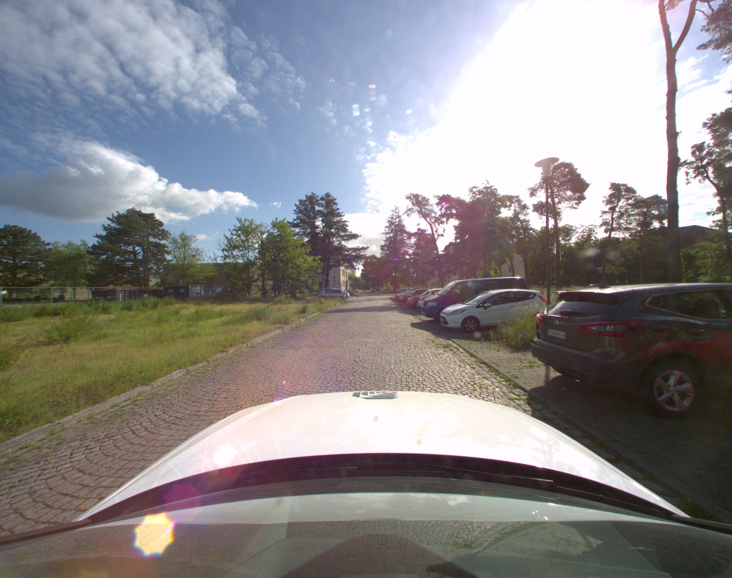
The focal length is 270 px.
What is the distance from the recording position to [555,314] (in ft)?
13.7

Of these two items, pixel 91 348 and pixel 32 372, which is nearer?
pixel 32 372

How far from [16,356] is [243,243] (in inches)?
1166

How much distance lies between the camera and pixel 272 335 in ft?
31.8

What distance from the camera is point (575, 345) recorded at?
3757 mm

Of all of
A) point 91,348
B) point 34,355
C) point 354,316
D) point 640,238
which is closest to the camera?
point 34,355

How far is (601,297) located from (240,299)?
32.7 m

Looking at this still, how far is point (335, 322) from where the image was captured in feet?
40.6

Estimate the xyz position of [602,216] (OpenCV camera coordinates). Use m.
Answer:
(48.95, -14.79, 57.90)

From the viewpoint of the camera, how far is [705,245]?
70.7m

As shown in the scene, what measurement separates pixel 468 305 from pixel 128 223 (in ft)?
227

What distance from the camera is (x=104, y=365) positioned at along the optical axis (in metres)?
5.28

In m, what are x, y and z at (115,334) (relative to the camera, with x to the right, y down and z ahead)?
(-8.59, 1.57, 9.19)

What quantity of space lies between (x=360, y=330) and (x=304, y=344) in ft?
8.45

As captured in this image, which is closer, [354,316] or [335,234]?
[354,316]

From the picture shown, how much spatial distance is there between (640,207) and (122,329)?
7285cm

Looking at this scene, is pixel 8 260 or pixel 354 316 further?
pixel 8 260

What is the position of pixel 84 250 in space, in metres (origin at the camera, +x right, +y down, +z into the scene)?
(-61.72, -7.87, 58.90)

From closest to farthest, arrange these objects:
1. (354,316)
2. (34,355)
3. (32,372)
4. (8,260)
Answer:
1. (32,372)
2. (34,355)
3. (354,316)
4. (8,260)

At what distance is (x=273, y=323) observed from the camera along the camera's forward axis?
11.3 metres

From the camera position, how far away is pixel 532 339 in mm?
4745

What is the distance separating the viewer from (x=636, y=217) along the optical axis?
55.3 m

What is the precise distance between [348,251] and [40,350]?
5167 cm
